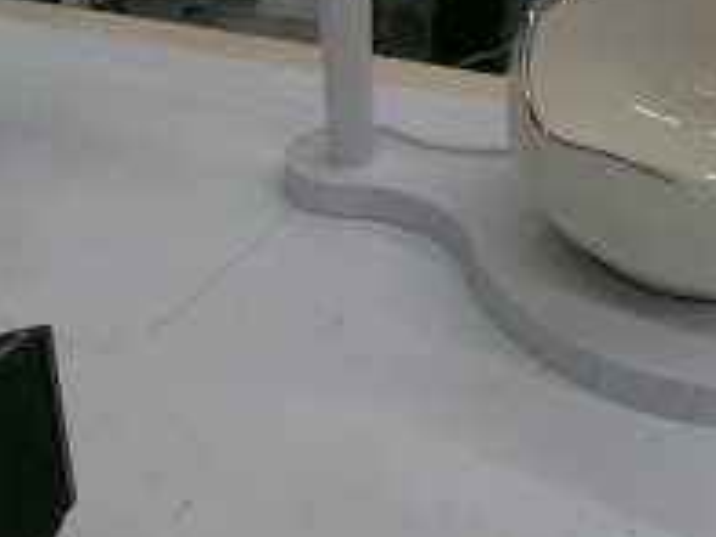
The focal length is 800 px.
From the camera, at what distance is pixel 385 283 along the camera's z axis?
0.963ft

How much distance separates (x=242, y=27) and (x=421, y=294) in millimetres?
2202

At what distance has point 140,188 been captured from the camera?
0.358 meters

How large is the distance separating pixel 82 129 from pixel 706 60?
292 mm

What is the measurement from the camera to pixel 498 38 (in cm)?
169.9

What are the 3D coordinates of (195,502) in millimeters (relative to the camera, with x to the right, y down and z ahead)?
(-45, 64, 214)

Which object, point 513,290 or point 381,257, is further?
point 381,257

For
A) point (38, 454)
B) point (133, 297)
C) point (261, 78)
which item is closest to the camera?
point (38, 454)

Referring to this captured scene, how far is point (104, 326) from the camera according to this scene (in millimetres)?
278

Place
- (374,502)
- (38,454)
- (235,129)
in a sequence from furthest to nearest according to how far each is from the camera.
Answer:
(235,129) > (374,502) > (38,454)

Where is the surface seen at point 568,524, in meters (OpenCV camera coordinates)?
(0.055, 0.067, 0.204)

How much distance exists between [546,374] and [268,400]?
88 mm

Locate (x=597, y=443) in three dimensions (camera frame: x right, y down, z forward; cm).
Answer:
(6.9, 5.1, 22.6)

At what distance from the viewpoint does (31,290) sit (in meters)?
0.298

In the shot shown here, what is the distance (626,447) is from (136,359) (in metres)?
0.157

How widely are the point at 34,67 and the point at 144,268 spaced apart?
0.240 m

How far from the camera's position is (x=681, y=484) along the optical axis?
0.214 metres

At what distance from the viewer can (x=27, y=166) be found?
379mm

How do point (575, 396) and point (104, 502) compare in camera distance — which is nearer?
point (104, 502)

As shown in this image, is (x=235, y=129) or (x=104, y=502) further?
(x=235, y=129)

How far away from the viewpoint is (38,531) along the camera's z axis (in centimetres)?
8.2

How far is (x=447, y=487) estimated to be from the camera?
21.6 cm

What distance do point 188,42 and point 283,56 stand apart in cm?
6.5
